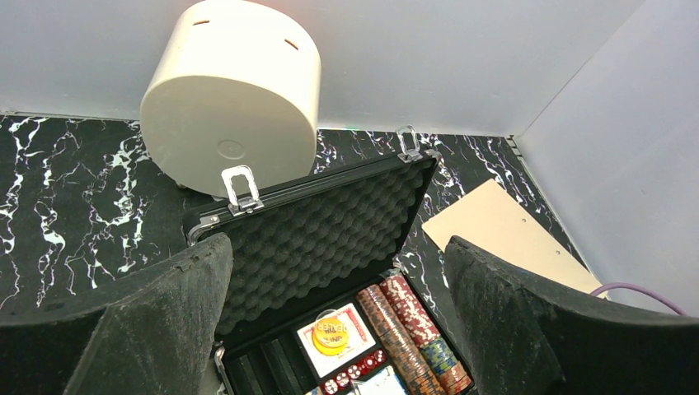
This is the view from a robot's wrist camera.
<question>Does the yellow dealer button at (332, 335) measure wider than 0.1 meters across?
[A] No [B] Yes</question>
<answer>A</answer>
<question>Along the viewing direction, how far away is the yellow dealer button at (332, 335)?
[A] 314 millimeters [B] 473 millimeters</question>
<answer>B</answer>
